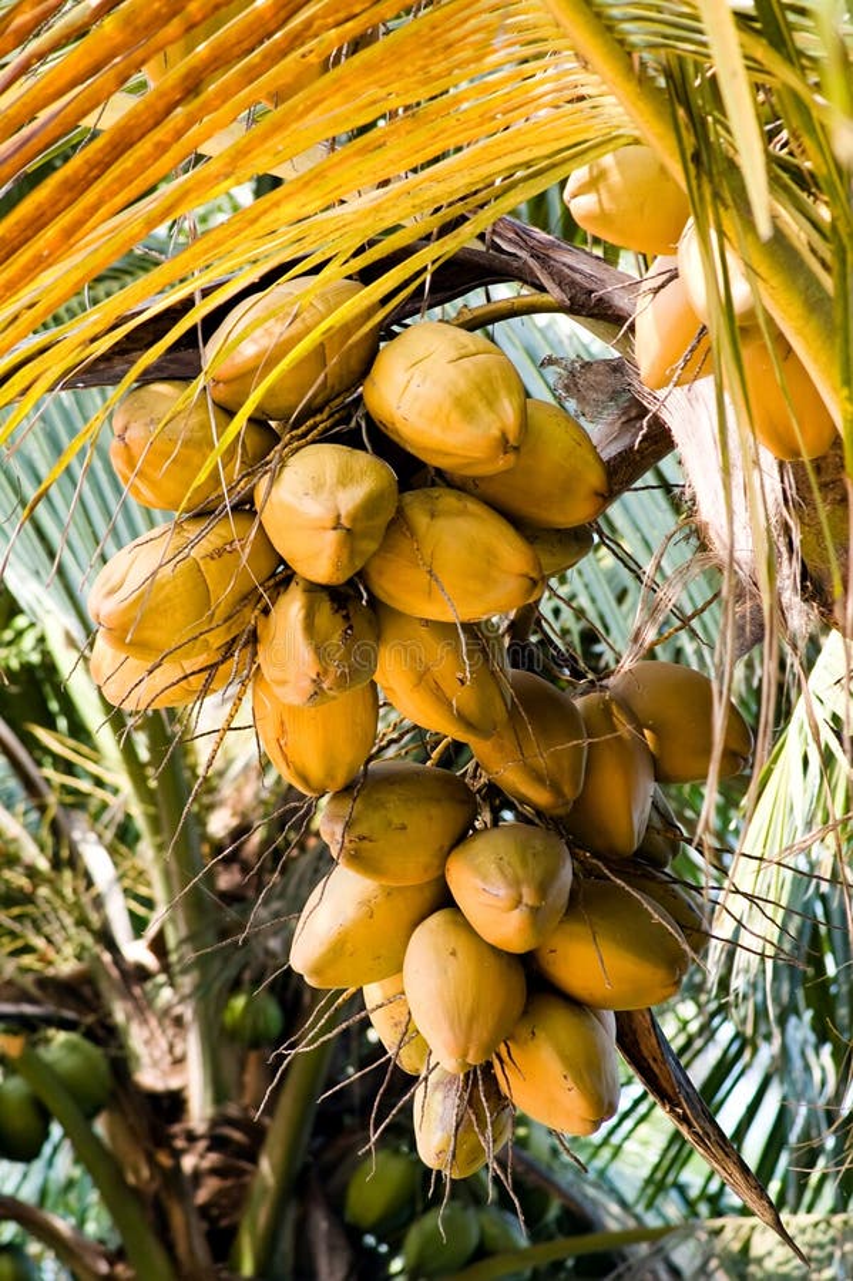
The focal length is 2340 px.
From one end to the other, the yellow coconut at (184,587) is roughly 0.7 feet.
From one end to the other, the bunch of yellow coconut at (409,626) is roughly 3.2 feet.
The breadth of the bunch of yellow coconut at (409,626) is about 2.1 feet.
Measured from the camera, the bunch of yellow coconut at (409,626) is 8.5 feet away.
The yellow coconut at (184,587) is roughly 0.5 feet across.
